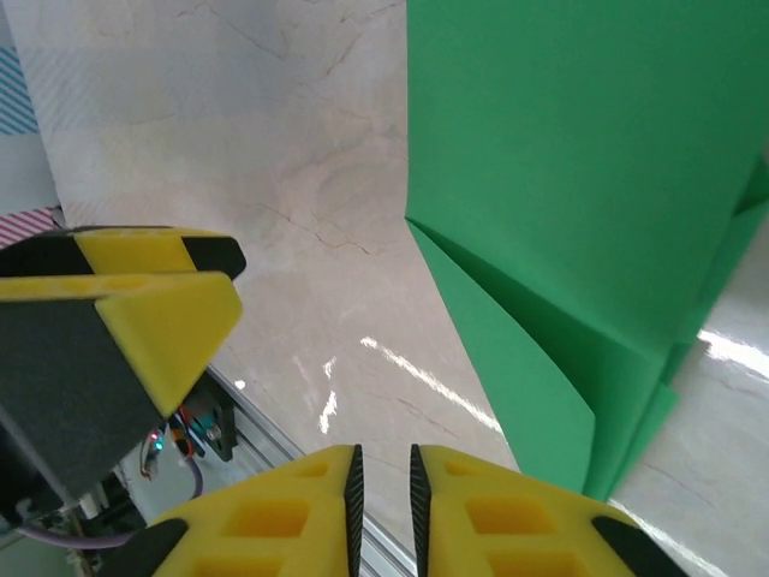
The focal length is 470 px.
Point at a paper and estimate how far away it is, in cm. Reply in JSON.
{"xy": [577, 180], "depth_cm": 12.2}
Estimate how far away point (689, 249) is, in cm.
10.9
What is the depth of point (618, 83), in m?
0.108
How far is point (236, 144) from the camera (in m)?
0.231
